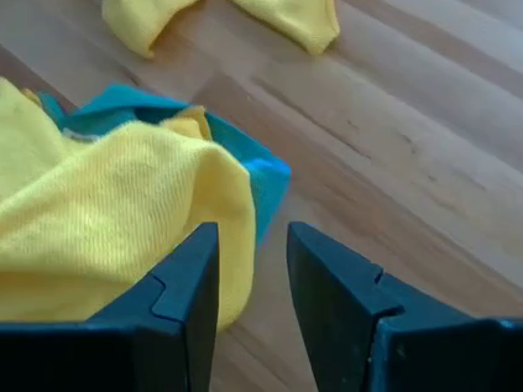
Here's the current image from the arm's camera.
Q: how far is the hand from the yellow microfiber towel located at <35, 217> at the finger tips
1: 77 mm
2: 192 mm
3: 122 mm
A: 3
